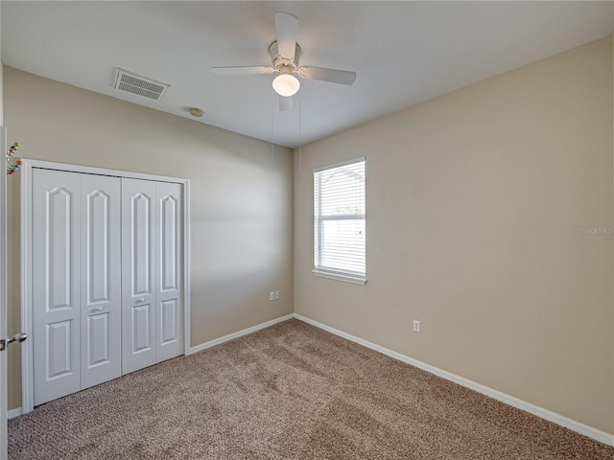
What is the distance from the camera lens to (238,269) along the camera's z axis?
135 inches

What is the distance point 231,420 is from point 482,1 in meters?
3.18

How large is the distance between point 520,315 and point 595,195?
100 cm

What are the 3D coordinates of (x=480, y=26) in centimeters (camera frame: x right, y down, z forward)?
(108, -128, 161)

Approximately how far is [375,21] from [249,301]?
127 inches

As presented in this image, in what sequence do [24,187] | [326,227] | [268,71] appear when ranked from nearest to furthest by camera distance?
[268,71], [24,187], [326,227]

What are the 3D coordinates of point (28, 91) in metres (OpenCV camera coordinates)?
(-2.24, -1.12, 2.07)

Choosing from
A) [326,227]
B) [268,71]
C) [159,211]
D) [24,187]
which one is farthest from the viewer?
[326,227]

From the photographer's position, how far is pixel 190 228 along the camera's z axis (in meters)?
2.97

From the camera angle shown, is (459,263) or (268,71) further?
(459,263)

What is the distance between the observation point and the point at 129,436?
181 cm

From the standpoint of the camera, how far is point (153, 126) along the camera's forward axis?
8.96 ft

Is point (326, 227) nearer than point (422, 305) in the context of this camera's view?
No

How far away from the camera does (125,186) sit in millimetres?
2521

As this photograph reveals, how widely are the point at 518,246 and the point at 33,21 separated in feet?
12.0

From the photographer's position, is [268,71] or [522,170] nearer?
[268,71]

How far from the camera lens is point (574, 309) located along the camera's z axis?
1.83 metres

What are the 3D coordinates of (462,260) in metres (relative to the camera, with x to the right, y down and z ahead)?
(1.43, 0.28, 2.36)

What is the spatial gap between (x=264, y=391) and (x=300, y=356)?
655 millimetres

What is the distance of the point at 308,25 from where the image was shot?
1.62 metres

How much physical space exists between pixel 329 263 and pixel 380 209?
109 cm

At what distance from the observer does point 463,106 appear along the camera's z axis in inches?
91.7

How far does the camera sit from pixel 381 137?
9.67 ft
